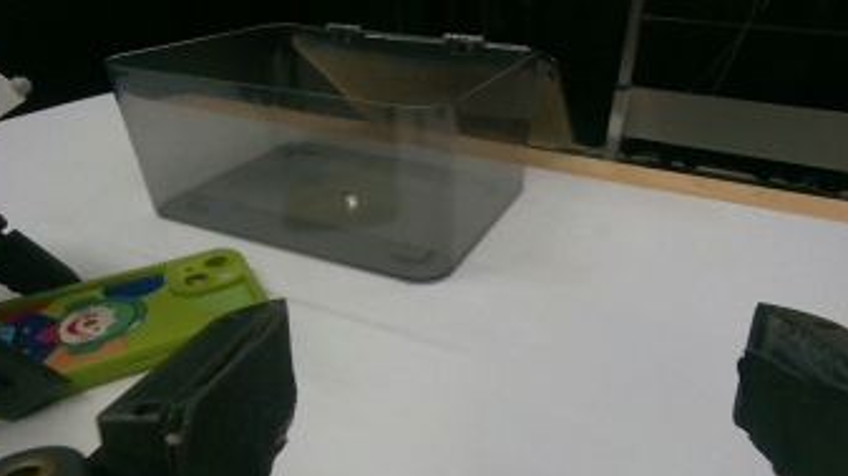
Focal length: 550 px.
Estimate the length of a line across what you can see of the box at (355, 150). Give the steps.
True size ≈ 24.5 cm
Endpoints: (128, 130), (519, 165)
Apparent size = √((519 - 128)² + (165 - 130)²) = 393 px
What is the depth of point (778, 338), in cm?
8.6
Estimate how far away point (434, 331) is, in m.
0.272
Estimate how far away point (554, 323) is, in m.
0.278
